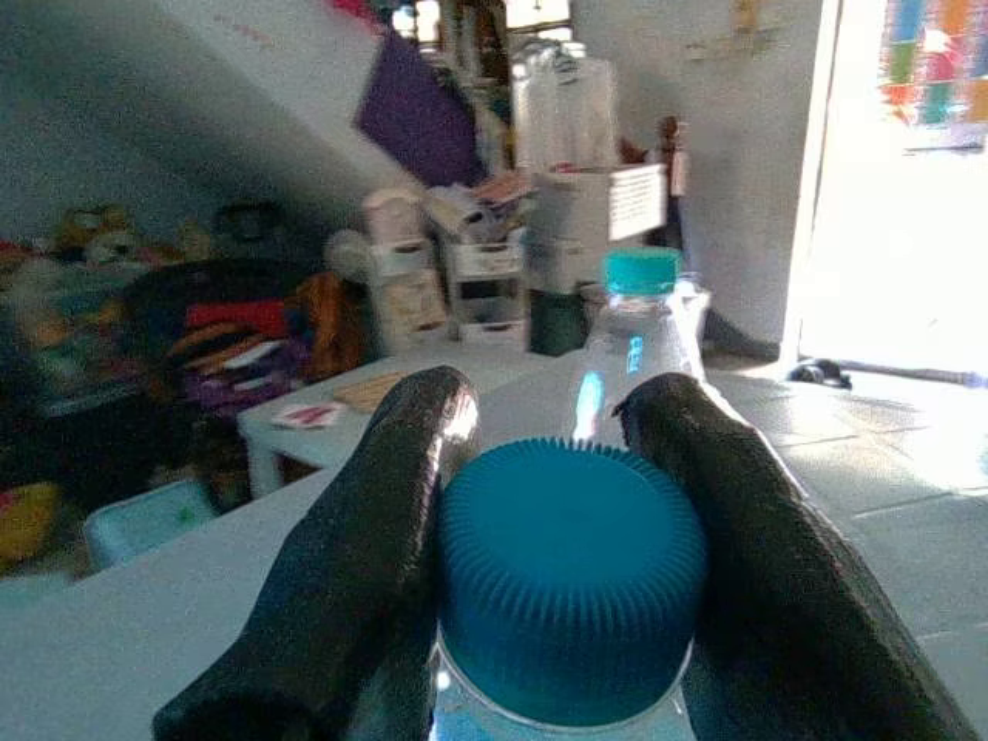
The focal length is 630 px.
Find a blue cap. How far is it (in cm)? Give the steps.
Pixel: (568, 576)
Opposite edges: (440, 587), (697, 599)
Size in the image = sqrt((697 - 440)^2 + (599 - 587)^2) = 257 px
Real size: about 2.6 cm
Distance from the camera = focal length * real size / size in the image = 630 * 2.6 / 257 = 6.4 cm
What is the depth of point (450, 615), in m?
0.067
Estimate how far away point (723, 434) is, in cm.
7.5
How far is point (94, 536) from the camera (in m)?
1.208
